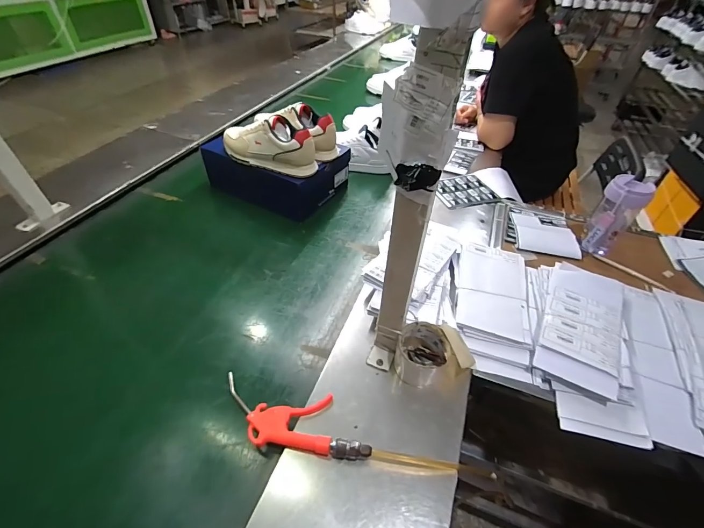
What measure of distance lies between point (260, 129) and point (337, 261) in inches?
14.12

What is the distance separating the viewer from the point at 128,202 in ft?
3.043

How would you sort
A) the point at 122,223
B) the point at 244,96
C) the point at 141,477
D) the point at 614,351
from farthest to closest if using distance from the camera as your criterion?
1. the point at 244,96
2. the point at 122,223
3. the point at 614,351
4. the point at 141,477

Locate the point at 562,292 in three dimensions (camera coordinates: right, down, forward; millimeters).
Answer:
(418, 57, 678)

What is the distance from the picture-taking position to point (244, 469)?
1.595ft

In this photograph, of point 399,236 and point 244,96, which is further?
point 244,96

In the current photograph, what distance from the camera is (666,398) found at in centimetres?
53.8

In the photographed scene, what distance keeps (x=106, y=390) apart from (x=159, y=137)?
34.64 inches

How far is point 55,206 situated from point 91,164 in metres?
0.200

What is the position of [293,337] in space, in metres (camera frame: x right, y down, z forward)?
(-0.110, 0.138, 0.640)

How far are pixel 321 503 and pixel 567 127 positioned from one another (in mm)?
1379

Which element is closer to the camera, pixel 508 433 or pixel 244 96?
pixel 508 433

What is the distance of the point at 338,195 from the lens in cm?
101.4

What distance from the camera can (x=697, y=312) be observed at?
0.659 metres

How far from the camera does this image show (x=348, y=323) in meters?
0.650

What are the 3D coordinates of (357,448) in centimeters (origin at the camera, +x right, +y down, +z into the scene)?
(0.7, 24.9, 45.9)

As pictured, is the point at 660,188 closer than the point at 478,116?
No

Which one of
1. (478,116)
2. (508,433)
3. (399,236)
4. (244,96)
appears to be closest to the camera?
(399,236)

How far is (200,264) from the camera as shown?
2.535ft

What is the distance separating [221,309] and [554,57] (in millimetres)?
1266

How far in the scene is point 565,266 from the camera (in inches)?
28.54

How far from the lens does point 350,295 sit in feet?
2.396

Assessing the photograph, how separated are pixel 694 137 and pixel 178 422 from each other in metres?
2.364
